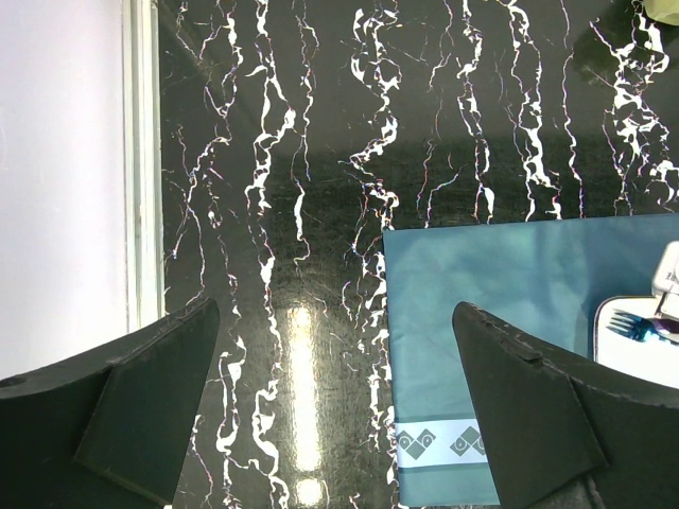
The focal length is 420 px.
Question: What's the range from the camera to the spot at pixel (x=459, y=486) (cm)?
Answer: 41.4 cm.

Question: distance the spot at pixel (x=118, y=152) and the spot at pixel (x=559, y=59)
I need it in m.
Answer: 0.483 m.

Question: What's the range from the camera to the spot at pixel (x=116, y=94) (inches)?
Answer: 17.7 in.

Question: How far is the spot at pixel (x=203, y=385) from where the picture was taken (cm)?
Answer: 13.7 cm.

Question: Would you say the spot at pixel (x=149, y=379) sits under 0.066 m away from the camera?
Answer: No.

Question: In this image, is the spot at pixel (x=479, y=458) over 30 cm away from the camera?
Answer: Yes.

